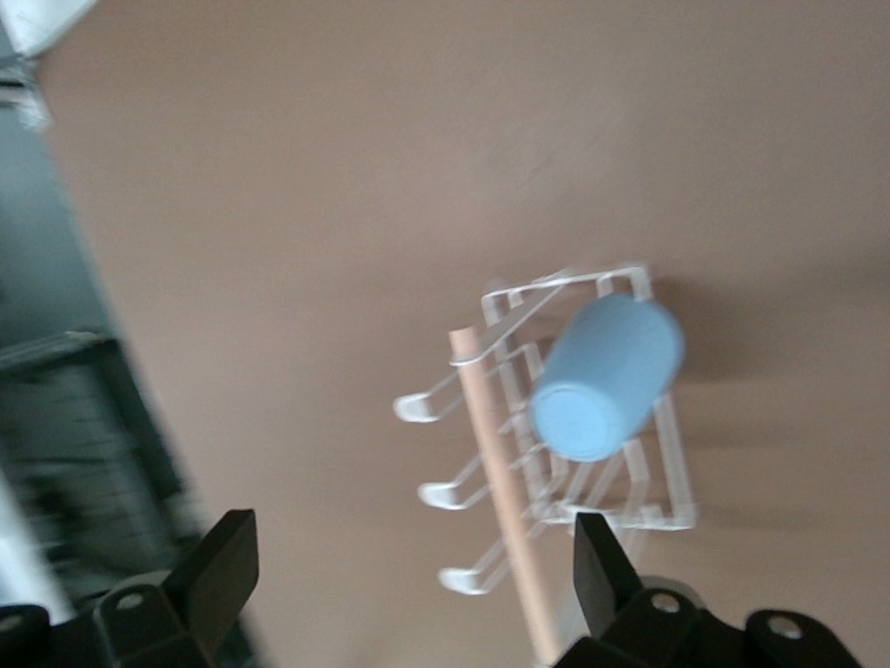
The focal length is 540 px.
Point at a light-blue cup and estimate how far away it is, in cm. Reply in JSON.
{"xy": [608, 377], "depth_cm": 28.7}
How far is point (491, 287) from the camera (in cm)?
47.5
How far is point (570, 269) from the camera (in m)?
0.435
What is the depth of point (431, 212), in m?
0.479
